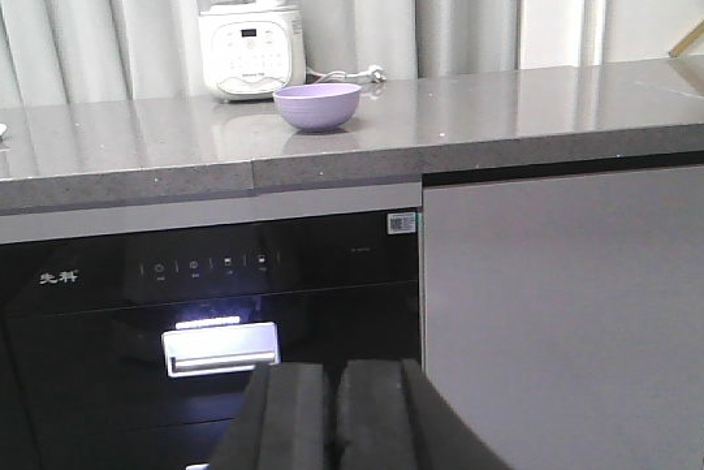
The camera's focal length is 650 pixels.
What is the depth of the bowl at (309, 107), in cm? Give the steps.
Real size ≈ 11.9 cm
Endpoints: (277, 110), (357, 105)
Apparent size = √((357 - 277)² + (110 - 105)²) = 80 px
Distance = focal length · real size / apparent size = 650 · 11.9 / 80 = 96.7 cm
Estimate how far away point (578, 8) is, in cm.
141.3
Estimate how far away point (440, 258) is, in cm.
92.0
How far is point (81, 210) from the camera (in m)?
0.86
